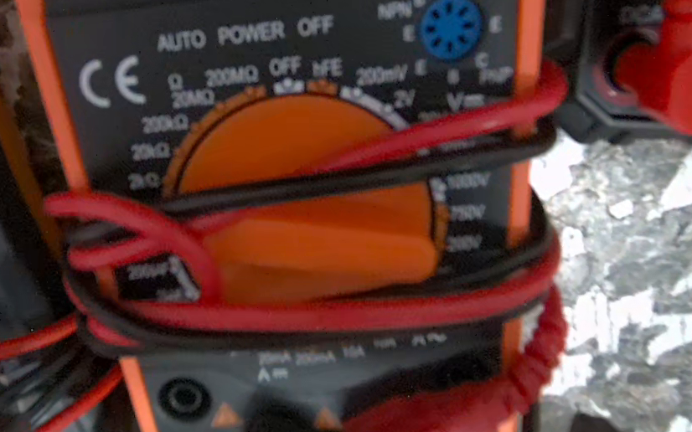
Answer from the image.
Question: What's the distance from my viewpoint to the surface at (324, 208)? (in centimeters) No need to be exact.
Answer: 9 cm

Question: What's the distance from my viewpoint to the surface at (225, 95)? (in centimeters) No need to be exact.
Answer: 8 cm

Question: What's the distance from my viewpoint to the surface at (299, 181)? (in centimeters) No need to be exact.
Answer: 8 cm

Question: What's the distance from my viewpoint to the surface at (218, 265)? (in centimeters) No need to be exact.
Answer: 9 cm

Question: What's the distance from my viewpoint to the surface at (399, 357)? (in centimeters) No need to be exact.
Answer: 11 cm

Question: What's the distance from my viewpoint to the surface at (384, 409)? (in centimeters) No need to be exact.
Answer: 11 cm

